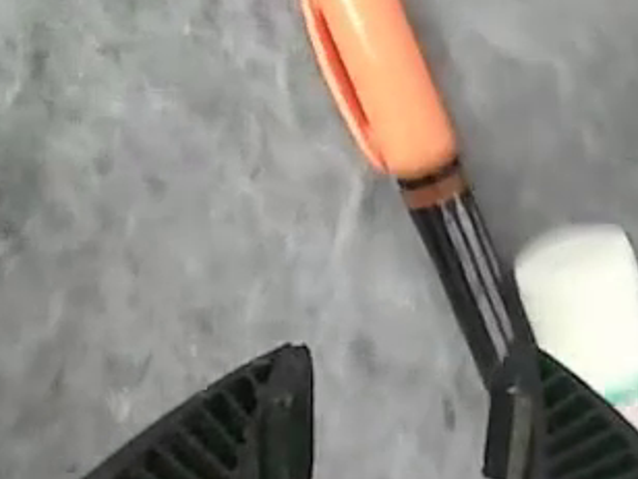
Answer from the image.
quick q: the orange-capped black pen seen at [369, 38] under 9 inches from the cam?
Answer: Yes.
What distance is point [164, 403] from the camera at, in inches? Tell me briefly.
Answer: Point [164, 403] sits 7 inches from the camera.
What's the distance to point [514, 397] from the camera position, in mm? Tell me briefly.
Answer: Point [514, 397] is at a depth of 119 millimeters.
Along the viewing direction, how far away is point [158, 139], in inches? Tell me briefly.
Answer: Point [158, 139] sits 7 inches from the camera.
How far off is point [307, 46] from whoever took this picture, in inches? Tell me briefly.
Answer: The distance from the camera to point [307, 46] is 6 inches.
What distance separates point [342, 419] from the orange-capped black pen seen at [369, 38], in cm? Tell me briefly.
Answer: The distance separating point [342, 419] and the orange-capped black pen seen at [369, 38] is roughly 7 centimeters.
